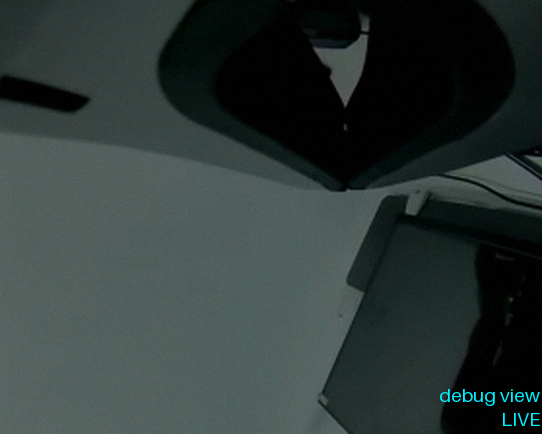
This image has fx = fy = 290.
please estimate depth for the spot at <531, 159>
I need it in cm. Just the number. 28.5
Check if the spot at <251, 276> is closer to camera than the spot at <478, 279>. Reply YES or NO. NO.
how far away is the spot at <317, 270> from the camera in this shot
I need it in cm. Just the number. 99.7
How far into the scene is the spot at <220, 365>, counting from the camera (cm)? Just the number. 89.3
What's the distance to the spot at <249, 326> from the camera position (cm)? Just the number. 92.1
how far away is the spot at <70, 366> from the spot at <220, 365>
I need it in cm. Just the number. 46.0
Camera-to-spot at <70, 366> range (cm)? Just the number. 73.5
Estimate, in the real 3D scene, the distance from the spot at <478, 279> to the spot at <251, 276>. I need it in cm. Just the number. 70.2
